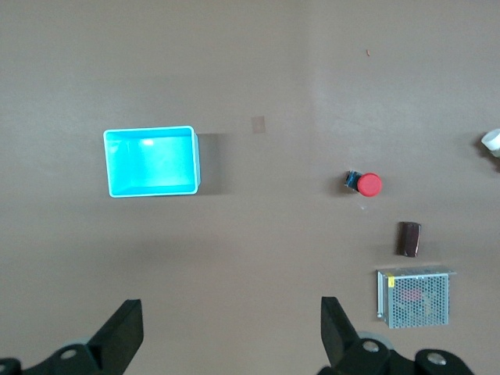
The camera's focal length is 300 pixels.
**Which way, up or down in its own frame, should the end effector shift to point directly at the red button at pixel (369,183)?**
It's up in the gripper's frame.

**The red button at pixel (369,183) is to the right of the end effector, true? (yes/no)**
yes

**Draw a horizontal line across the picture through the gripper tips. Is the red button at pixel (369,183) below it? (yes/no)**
No.

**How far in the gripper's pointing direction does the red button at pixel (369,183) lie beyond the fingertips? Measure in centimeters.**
Close to 32.9 centimeters.

